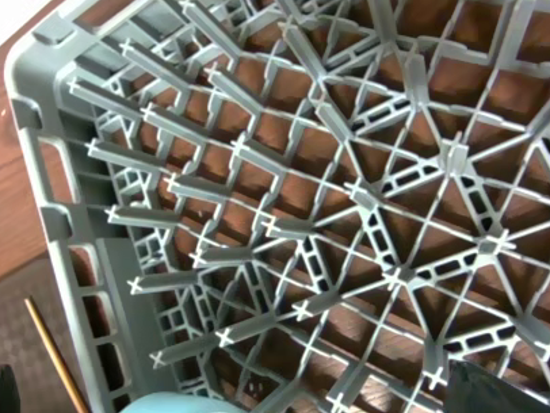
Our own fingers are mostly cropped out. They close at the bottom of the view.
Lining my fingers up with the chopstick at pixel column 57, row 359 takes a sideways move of 18 cm left.
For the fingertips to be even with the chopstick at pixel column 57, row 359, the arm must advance 27 cm.
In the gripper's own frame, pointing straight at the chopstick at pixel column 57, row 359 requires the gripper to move down.
